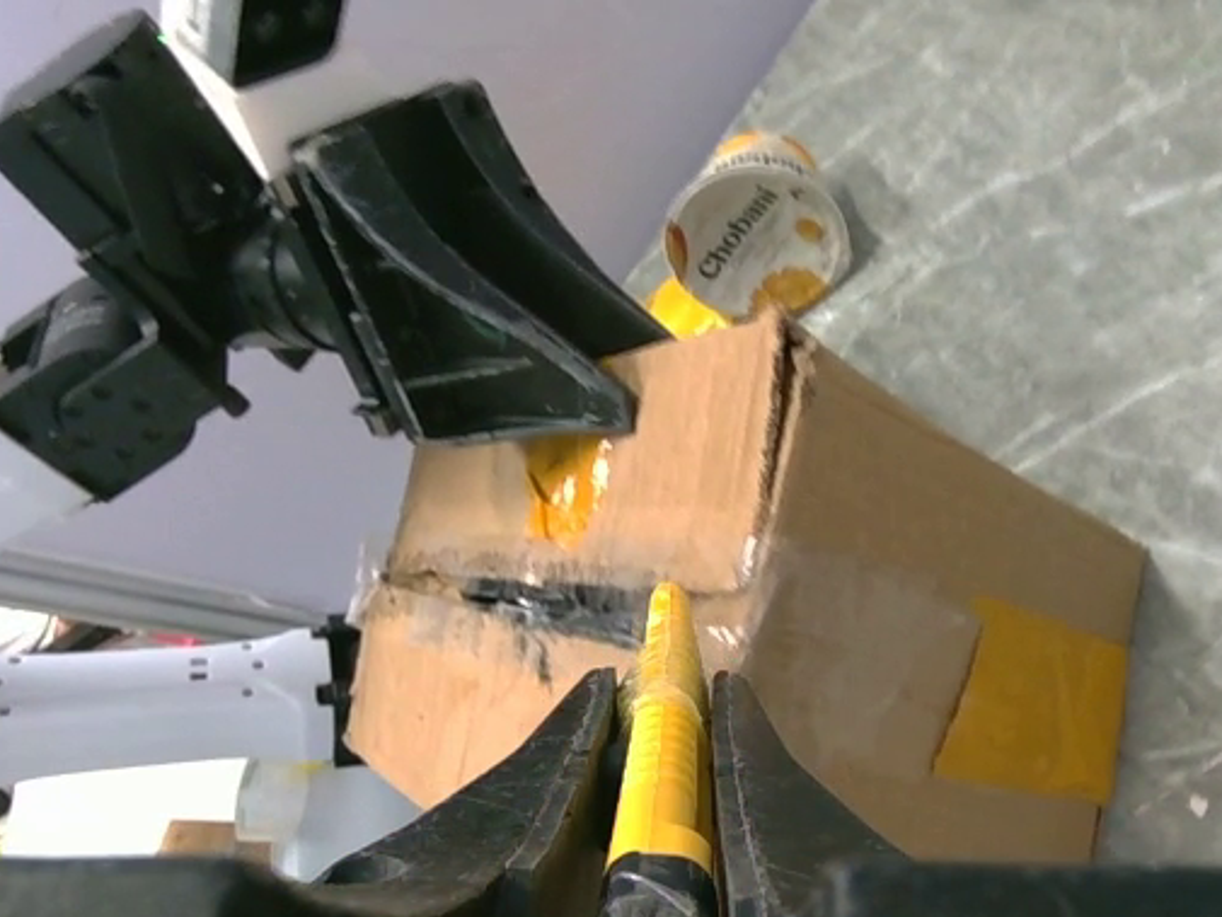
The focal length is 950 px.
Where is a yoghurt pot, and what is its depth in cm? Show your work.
Location: (753, 231)
Edge pixels: (705, 305), (818, 170)
Apparent span = √((818 − 705)² + (305 − 170)²) = 176 px
Physical span ≈ 9.3 cm
Depth = focal length × physical span ÷ apparent span = 950 × 9.3 ÷ 176 = 50.2 cm
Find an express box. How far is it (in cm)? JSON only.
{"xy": [874, 557], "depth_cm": 24.6}
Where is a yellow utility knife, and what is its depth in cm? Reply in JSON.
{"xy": [669, 729], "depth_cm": 11.7}
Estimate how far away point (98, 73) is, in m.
0.301
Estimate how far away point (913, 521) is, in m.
0.255
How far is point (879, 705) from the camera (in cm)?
24.9
